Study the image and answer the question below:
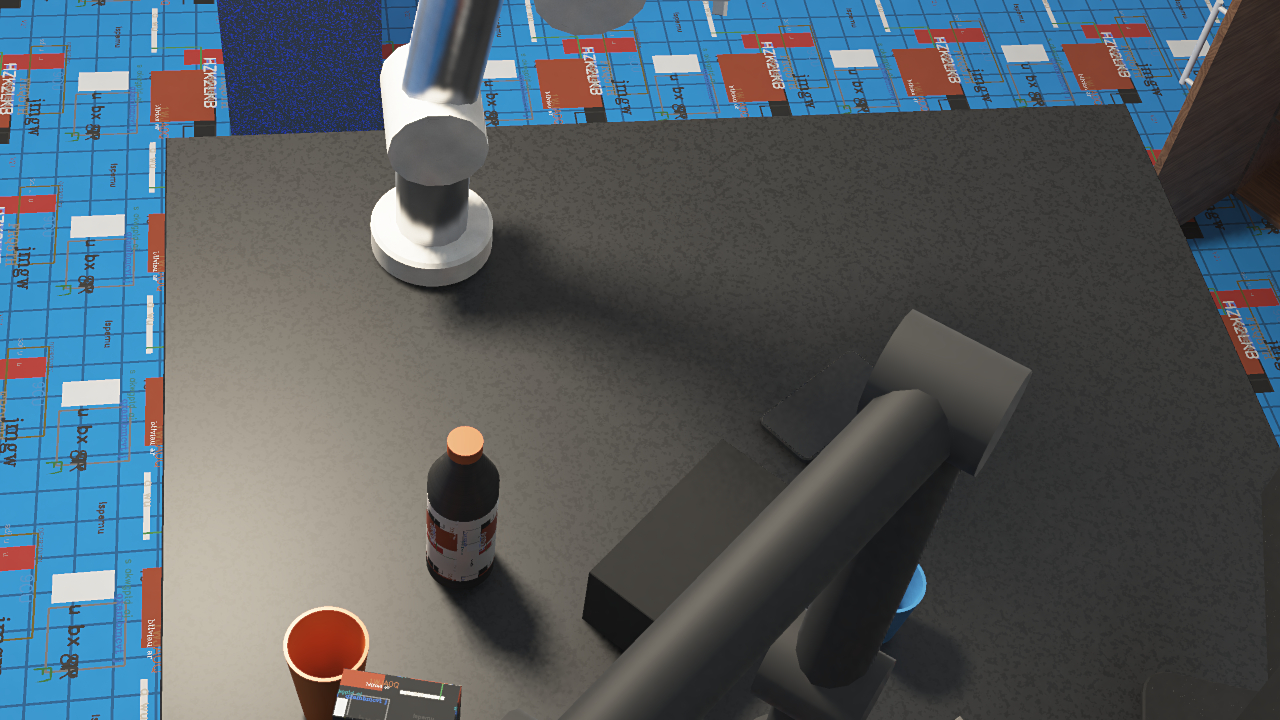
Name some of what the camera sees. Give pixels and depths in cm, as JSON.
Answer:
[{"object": "cup", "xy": [323, 656], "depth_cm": 150.4}]

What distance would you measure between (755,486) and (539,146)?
53.9cm

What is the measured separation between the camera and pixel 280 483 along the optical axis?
5.428 feet

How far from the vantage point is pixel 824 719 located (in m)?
1.34

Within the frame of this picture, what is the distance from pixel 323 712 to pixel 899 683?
50.9 centimetres

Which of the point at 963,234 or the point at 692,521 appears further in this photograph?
the point at 963,234

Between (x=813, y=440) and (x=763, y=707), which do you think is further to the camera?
(x=813, y=440)

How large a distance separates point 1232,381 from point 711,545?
2.098 ft

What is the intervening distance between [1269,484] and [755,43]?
1915mm

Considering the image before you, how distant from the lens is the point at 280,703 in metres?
1.52

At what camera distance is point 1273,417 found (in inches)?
115.51

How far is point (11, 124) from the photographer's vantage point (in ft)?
10.00

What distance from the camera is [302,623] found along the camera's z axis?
1.46 m

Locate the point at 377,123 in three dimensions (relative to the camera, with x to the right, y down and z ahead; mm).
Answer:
(-447, -403, 3028)

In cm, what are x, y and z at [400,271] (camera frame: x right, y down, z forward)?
(-24.3, -9.0, 180.5)

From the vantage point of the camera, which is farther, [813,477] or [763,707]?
[763,707]

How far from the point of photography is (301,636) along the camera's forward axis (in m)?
1.47

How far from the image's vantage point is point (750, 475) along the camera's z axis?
5.297 ft
